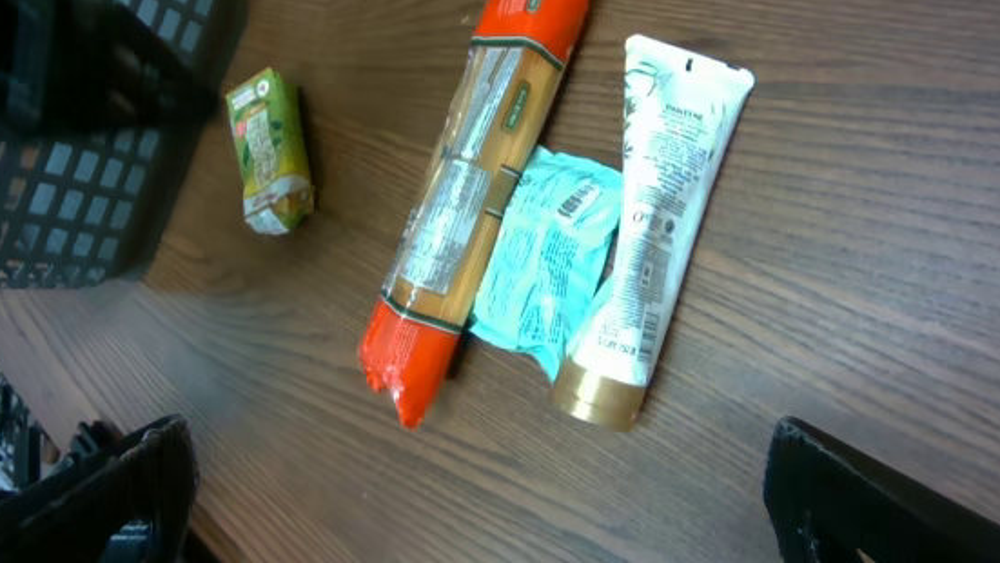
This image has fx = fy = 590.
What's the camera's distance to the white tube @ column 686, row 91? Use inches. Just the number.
12.4

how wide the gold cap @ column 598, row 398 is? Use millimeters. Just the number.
23

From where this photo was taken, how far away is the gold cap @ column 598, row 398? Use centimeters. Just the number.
30.3

